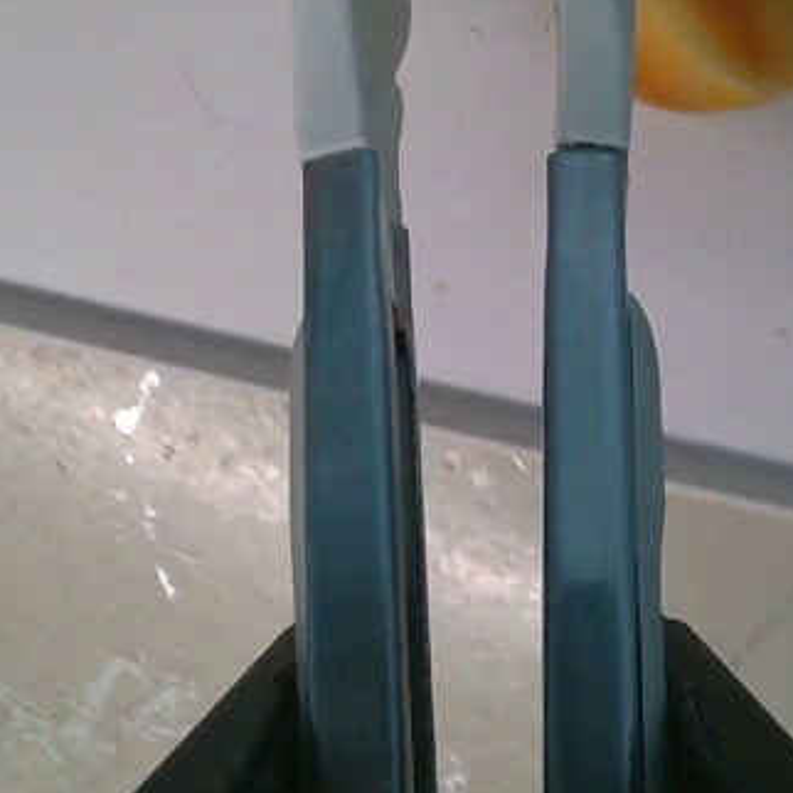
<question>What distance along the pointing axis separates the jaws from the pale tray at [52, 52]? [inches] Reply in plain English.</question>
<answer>The axial distance from the jaws to the pale tray at [52, 52] is 6.1 in.</answer>
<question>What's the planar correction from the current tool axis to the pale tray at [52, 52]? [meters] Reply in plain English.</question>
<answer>The in-plane displacement from the gripper axis to the pale tray at [52, 52] amounts to 0.100 m to the left and 0.030 m up.</answer>
